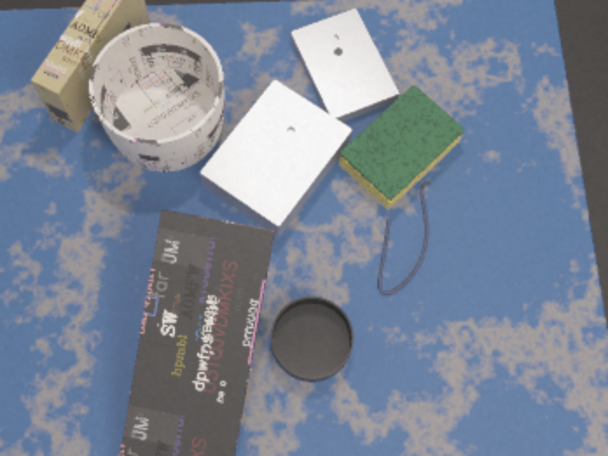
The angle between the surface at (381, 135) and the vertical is 90 deg.
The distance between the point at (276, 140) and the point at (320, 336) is 21 cm.
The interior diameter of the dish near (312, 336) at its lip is 8 cm.
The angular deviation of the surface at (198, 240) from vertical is 66 deg.
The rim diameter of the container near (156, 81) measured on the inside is 13 cm.
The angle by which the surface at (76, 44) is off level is 1 deg.
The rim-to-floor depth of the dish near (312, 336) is 2 cm.
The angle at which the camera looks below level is 72 deg.
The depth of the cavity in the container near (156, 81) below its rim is 9 cm.
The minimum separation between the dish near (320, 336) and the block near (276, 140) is 7 cm.
